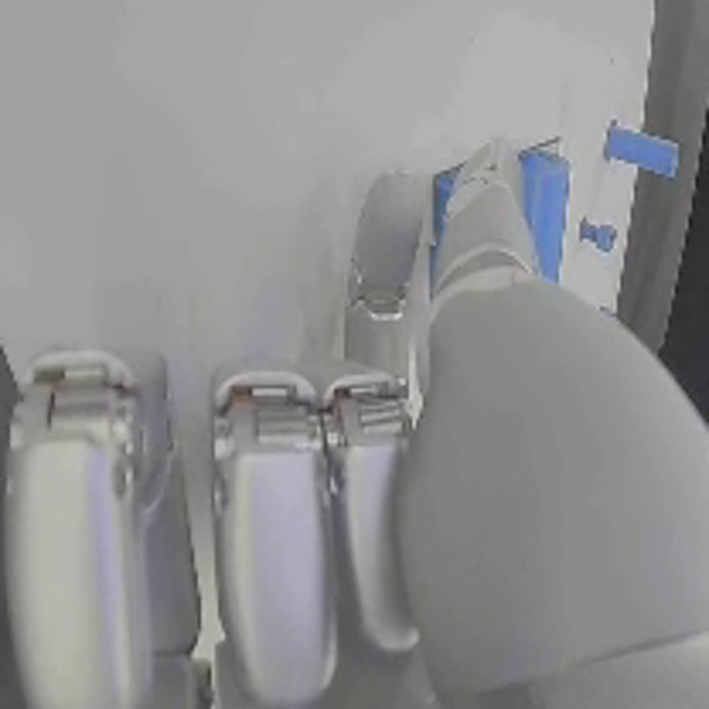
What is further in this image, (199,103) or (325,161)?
(325,161)

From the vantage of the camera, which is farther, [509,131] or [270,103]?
[509,131]

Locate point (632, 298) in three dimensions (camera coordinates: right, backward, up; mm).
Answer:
(291, -421, 45)

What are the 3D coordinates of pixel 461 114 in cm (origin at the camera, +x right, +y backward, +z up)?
(3.7, -15.4, 7.0)

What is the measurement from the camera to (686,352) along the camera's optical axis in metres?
0.78

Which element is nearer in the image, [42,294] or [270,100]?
[42,294]

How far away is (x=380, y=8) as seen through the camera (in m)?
0.12

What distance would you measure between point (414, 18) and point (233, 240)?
3.11 inches

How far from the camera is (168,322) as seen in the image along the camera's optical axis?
10.9 centimetres

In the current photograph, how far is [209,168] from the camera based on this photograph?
10.4 centimetres

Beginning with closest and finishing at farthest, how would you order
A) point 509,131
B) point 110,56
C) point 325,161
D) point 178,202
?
1. point 110,56
2. point 178,202
3. point 325,161
4. point 509,131

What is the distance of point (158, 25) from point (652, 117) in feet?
1.31

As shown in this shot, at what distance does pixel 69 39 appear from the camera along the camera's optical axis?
0.08 metres

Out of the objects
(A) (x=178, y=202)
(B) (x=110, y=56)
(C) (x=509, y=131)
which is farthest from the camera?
(C) (x=509, y=131)

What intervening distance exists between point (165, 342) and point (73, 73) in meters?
0.05

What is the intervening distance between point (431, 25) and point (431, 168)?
0.129 ft

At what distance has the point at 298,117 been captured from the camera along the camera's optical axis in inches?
4.52

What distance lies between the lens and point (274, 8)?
101 millimetres

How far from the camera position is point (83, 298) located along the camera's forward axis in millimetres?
93

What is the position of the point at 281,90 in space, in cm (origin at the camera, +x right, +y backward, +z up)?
(-2.0, -11.0, 5.3)

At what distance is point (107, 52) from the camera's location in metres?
0.08

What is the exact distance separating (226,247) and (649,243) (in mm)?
470
